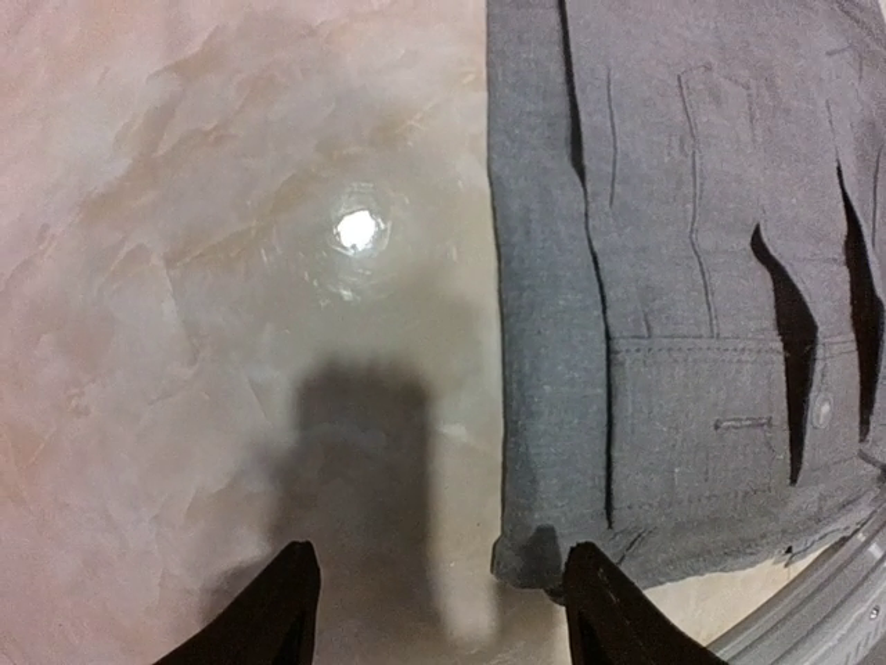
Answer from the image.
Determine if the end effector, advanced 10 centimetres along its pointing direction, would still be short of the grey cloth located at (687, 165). no
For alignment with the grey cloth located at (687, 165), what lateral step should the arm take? right: 7.7 centimetres
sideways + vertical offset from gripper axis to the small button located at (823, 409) right: 12.2 centimetres, up: 1.4 centimetres
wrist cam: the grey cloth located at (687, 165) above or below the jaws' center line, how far up: 7.8 centimetres
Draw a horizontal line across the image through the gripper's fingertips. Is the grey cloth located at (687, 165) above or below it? above
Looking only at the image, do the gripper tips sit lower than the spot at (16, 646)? no
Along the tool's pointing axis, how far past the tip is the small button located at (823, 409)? approx. 3.1 centimetres
